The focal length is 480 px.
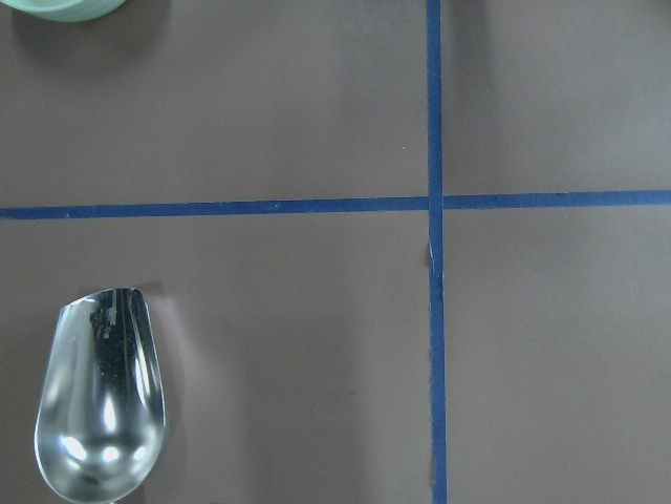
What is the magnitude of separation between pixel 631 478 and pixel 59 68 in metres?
0.531

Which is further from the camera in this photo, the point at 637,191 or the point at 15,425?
the point at 15,425

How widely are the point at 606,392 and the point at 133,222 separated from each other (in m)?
0.373

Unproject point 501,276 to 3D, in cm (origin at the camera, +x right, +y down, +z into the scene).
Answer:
(11.9, 1.9, 35.0)

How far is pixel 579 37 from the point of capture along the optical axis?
0.348m

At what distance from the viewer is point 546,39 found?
351 mm

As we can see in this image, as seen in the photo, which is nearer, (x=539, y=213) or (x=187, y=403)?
(x=539, y=213)

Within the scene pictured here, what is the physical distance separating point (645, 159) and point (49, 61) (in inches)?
18.18

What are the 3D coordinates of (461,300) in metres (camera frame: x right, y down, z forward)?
(0.091, 0.037, 0.353)

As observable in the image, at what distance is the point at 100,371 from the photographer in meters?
0.359

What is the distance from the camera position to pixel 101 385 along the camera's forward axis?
357 millimetres

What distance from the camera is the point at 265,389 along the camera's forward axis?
367 millimetres

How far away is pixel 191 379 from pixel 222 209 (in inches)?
5.27

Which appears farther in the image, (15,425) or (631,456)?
(15,425)

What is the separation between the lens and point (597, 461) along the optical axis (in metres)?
0.340

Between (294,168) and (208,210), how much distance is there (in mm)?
74

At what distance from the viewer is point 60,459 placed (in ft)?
1.140

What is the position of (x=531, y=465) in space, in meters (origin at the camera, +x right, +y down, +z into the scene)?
(0.138, 0.153, 0.345)

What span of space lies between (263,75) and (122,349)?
9.18 inches

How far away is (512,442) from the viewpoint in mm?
346

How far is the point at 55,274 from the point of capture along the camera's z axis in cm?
38.9
